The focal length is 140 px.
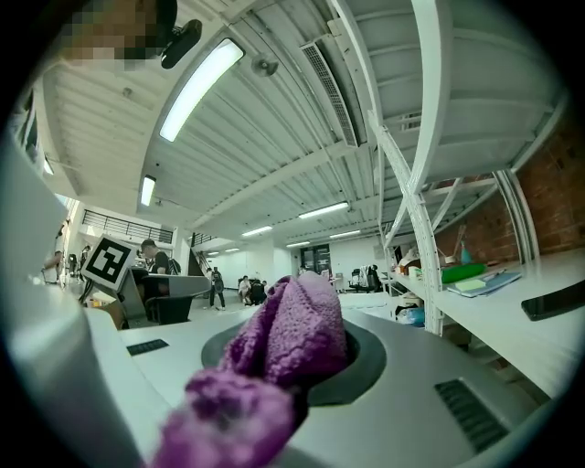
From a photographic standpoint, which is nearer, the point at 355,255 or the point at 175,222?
the point at 175,222

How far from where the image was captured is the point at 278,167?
228.2 cm

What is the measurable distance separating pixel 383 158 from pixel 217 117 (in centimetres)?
190.5

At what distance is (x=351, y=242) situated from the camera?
18.566ft

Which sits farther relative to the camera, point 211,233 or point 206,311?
point 211,233

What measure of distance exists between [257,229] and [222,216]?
115.0cm

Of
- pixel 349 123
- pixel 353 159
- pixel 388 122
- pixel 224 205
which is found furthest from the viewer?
pixel 224 205

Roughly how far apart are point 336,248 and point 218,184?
5.042 m

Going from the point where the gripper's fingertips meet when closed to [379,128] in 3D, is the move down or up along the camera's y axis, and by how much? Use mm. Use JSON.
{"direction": "up", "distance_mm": 614}

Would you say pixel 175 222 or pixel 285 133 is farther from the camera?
pixel 175 222

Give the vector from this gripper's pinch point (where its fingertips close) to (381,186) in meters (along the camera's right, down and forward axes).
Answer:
(0.805, -0.506, 1.025)

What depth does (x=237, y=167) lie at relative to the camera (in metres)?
2.185

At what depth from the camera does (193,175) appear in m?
2.166

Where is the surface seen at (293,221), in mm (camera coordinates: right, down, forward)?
(-78, -451, 4551)

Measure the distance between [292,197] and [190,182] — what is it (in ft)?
7.540

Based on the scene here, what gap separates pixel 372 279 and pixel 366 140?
3.972 meters

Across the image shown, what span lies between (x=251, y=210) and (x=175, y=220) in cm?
269.5

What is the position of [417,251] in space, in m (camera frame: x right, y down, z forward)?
(1.655, 0.227, 1.522)

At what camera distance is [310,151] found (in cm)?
197.7

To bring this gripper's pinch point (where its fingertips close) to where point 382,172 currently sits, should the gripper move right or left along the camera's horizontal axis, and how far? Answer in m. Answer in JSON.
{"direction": "right", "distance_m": 0.688}

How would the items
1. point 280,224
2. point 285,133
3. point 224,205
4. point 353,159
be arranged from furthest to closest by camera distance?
point 280,224
point 224,205
point 353,159
point 285,133

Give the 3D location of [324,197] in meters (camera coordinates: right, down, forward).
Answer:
(0.727, -0.946, 3.381)

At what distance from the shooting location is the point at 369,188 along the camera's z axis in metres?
3.025

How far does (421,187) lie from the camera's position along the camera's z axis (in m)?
0.392

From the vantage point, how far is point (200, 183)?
2426 mm

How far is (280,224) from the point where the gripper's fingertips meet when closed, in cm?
469.3

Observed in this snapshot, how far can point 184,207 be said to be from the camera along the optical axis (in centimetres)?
315.3
